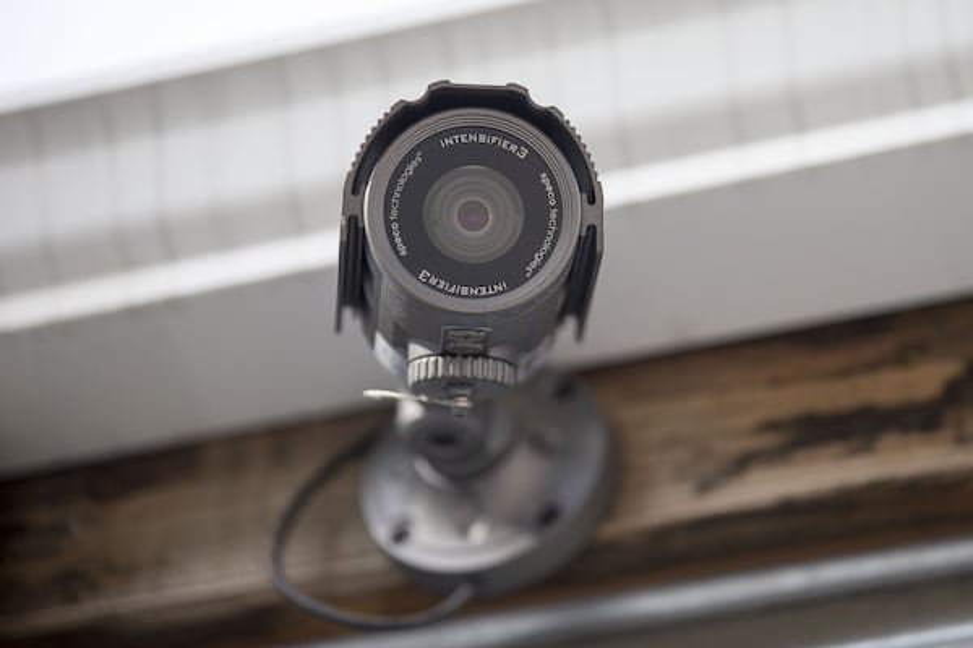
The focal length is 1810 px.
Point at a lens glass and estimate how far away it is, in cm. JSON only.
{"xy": [474, 214], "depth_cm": 55.7}
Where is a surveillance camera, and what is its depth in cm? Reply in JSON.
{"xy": [479, 336], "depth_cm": 55.3}
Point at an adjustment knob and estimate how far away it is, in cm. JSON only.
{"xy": [459, 376], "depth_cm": 55.9}
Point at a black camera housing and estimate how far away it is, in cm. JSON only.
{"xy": [443, 282], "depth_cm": 54.9}
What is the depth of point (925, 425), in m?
0.709
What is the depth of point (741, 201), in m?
0.686
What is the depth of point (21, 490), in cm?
76.8
